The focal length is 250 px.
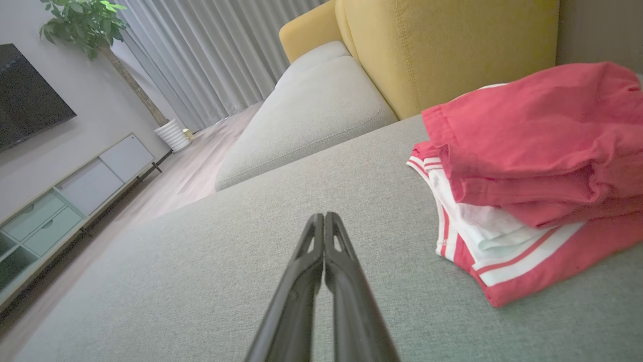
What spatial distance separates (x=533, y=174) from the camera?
155mm

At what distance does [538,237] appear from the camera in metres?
0.17

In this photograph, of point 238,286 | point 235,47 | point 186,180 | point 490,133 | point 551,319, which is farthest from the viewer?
point 235,47

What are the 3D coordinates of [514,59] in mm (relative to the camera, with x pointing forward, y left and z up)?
(457, -367, 271)

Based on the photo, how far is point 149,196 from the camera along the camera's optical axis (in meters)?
2.22

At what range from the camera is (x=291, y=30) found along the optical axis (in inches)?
96.98

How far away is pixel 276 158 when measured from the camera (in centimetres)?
66.2

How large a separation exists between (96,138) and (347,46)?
106.15 inches

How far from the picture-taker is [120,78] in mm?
2991

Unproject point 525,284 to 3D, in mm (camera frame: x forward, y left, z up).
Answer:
(154, -130, -53)

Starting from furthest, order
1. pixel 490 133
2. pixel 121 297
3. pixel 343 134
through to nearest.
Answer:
pixel 343 134, pixel 121 297, pixel 490 133

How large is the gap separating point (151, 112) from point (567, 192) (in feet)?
12.93

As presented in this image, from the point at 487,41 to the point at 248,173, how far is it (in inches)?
23.60

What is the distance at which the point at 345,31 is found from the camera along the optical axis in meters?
1.54

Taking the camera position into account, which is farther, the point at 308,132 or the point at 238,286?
the point at 308,132

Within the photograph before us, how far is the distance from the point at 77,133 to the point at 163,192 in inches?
48.23

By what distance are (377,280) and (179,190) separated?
212.4 cm

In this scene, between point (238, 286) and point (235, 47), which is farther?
point (235, 47)

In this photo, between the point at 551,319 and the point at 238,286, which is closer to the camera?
the point at 551,319

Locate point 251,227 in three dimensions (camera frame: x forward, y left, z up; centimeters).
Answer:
(34.2, 9.7, -3.6)

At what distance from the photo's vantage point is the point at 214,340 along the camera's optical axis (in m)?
0.23

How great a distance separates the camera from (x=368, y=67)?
0.95 m

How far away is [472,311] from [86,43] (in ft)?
12.90
